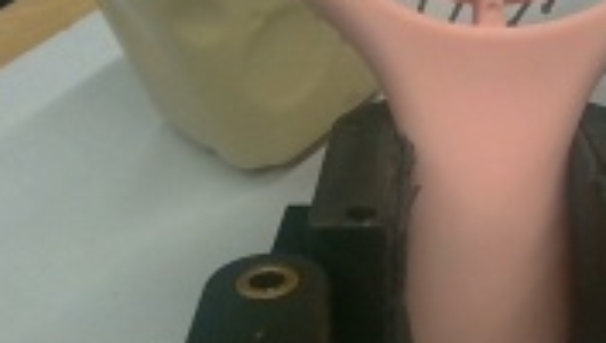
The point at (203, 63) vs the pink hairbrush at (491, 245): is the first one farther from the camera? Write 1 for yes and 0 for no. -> 1
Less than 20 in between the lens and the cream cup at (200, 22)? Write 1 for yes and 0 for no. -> 1
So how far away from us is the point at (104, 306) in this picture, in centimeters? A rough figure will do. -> approximately 27 cm
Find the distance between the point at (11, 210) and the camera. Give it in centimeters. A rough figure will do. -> approximately 32 cm
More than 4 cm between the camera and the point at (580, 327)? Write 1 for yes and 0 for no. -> 1
